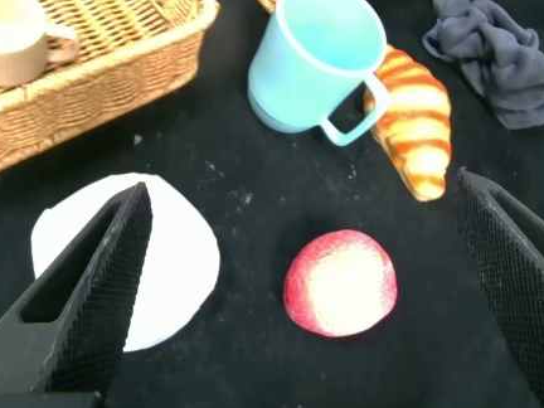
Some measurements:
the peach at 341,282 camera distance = 24.1 centimeters
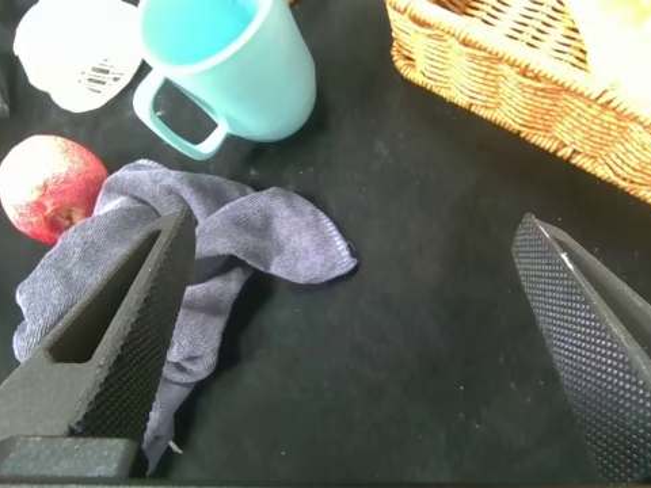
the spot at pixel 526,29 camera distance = 26.2 centimeters
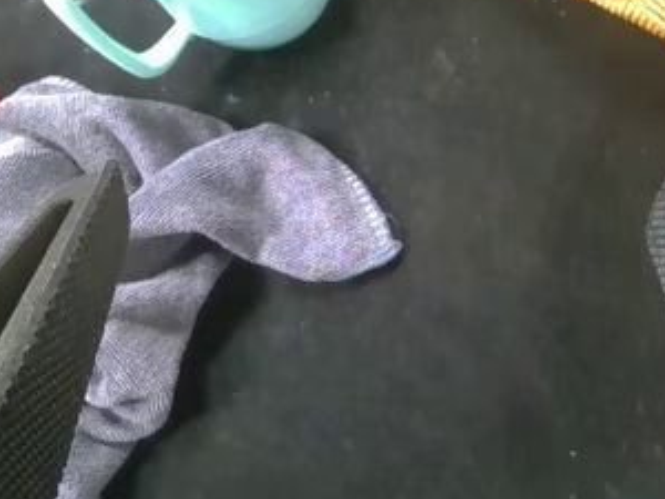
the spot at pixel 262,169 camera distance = 26.3 centimeters
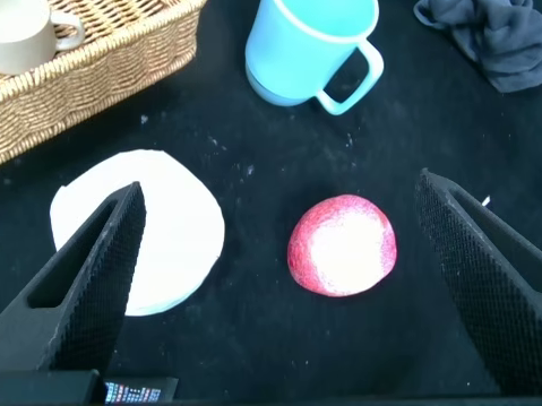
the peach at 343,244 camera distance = 22.9 centimeters
